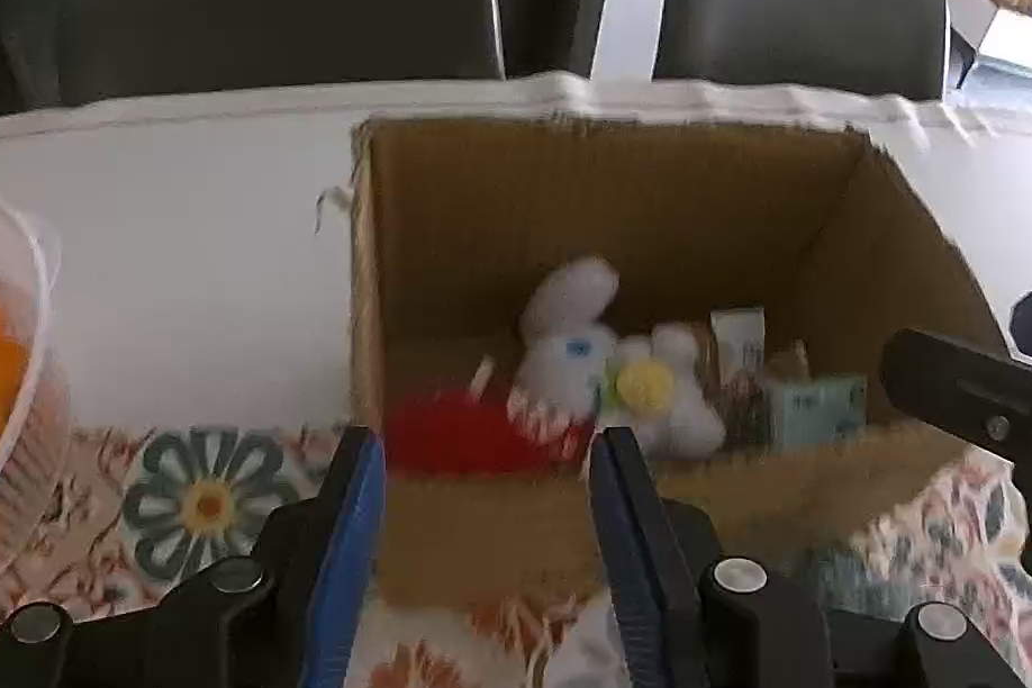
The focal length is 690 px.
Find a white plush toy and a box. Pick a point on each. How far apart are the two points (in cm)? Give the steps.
White plush toy: pixel (635, 382), depth ≈ 29.3 cm
Box: pixel (804, 225), depth ≈ 32.2 cm
Gap in the image plane ≈ 11.9 cm
Depth gap = 32.2 − 29.3 = 2.9 cm
Straight-line distance = √(gap in the image plane² + depth gap²) = √(11.9² + 2.9²) = 12.2 cm
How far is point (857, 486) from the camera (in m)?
0.215
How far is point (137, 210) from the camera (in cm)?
42.5
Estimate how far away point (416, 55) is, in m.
0.532
